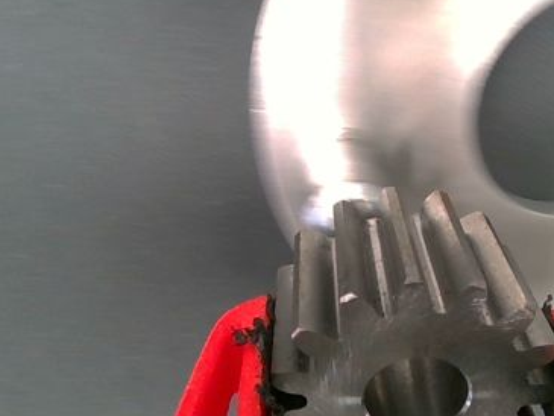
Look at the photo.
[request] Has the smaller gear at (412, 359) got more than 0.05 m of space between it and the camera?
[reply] Yes
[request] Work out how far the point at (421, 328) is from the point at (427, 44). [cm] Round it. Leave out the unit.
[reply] 6
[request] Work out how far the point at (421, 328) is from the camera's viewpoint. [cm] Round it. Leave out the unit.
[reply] 8
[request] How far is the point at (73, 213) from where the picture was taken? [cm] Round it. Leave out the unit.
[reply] 14
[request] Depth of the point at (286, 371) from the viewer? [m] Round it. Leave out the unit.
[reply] 0.08
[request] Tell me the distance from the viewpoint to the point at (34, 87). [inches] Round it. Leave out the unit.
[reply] 5
